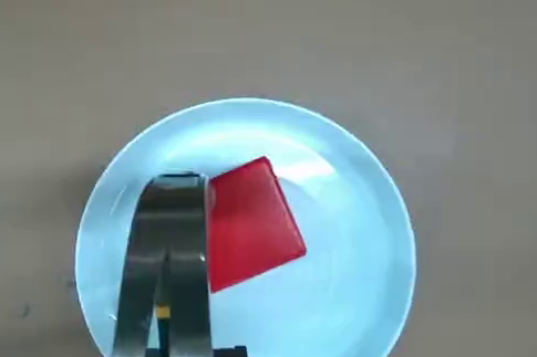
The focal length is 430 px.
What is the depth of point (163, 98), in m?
0.24
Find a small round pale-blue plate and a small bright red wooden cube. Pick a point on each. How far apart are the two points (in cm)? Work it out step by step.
Small round pale-blue plate: pixel (344, 295), depth ≈ 24.8 cm
Small bright red wooden cube: pixel (251, 224), depth ≈ 19.7 cm
Difference in the image plane ≈ 7.1 cm
Depth difference = 24.8 - 19.7 = 5.1 cm
Straight-line distance = sqrt(difference in the image plane^2 + depth difference^2) = sqrt(7.1^2 + 5.1^2) = 8.7 cm
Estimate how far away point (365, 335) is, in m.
0.25
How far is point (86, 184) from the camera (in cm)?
24.8
